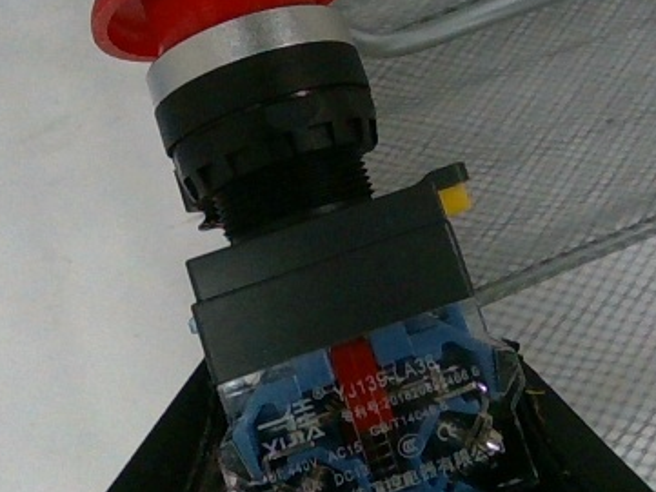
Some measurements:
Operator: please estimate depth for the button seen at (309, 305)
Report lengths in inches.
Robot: Around 3 in.
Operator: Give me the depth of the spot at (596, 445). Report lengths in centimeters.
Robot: Estimated at 8 cm.
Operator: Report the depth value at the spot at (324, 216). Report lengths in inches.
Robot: It's roughly 3 in from the lens.
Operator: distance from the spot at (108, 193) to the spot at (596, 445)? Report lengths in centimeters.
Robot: That's roughly 28 cm.
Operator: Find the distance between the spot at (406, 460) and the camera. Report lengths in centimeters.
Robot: Roughly 8 cm from the viewpoint.
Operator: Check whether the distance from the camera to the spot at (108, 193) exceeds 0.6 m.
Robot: No
